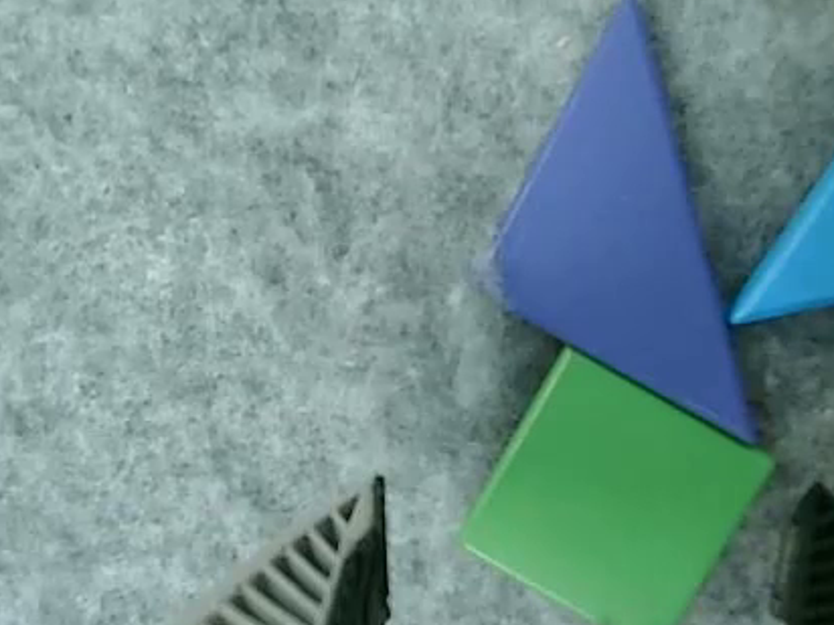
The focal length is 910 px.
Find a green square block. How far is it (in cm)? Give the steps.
Location: (616, 498)
Opposite edges: (510, 441), (718, 559)
Size in the image = √((718 − 510)² + (559 − 441)²) = 239 px
Physical size ≈ 3.5 cm
Depth = focal length × physical size ÷ size in the image = 910 × 3.5 ÷ 239 = 13.3 cm
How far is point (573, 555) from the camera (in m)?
0.136
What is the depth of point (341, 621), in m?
0.099
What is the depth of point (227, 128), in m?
0.143
